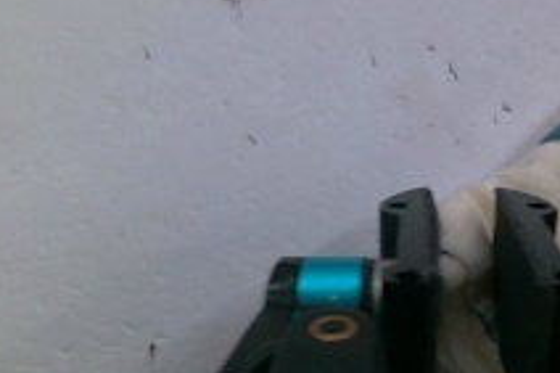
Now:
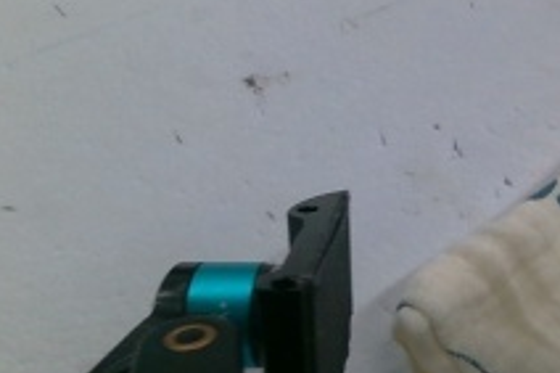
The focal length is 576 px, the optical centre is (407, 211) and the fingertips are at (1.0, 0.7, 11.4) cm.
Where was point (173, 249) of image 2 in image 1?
[146, 176]
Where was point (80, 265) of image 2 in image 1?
[41, 191]
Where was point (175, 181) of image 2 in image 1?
[146, 101]
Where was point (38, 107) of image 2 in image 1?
out of view
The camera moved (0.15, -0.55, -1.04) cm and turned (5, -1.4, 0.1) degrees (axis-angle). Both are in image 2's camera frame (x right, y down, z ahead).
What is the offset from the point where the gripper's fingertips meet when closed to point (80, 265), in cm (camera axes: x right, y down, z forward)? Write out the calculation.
Same point in image 1: (41, 191)
Lens distortion: small
Without the rotation = (41, 191) rotated by (-5, 1.4, -0.1) degrees = (60, 242)
Shift in y = 242 − 265 = -23 px
Pixels from centre = 242 − 211 = 31 px
Depth = (focal length × move down − pixels from centre × move ahead) ÷ shift = (576 × (-0.55) − 31 × (-1.04)) ÷ (-23) = (-316.8 − (-32.24)) ÷ (-23) = -284.56 ÷ (-23) = 12.4 cm
Right of the camera = (x − centre x) × depth ÷ focal length = (80 − 407) × 12.4 ÷ 576 = -7.0 cm
Down from the camera = (y − centre y) × depth ÷ focal length = (265 − 211) × 12.4 ÷ 576 = 1.2 cm
From the fingertips = (right, down, depth) − fingertips = (-7.0, 1.2, 12.4) − (1.0, 0.7, 11.4) = (-8.0, 0.5, 1.0) cm
Between the fingers? no
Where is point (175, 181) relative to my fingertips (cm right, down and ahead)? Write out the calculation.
Same point in image 1: (146, 101)
Lens distortion: small
Without the rotation = (146, 101) rotated by (-5, 1.4, -0.1) degrees = (166, 154)
Shift in y = 154 − 181 = -27 px
Pixels from centre = 154 − 211 = -57 px
Depth = (focal length × move down − pixels from centre × move ahead) ÷ shift = (576 × (-0.55) − (-57) × (-1.04)) ÷ (-27) = (-316.8 − 59.28) ÷ (-27) = -376.08 ÷ (-27) = 13.9 cm
Right of the camera = (x − centre x) × depth ÷ focal length = (175 − 407) × 13.9 ÷ 576 = -5.6 cm
Down from the camera = (y − centre y) × depth ÷ focal length = (181 − 211) × 13.9 ÷ 576 = -0.7 cm
From the fingertips = (right, down, depth) − fingertips = (-5.6, -0.7, 13.9) − (1.0, 0.7, 11.4) = (-6.6, -1.4, 2.5) cm
Between the fingers? no
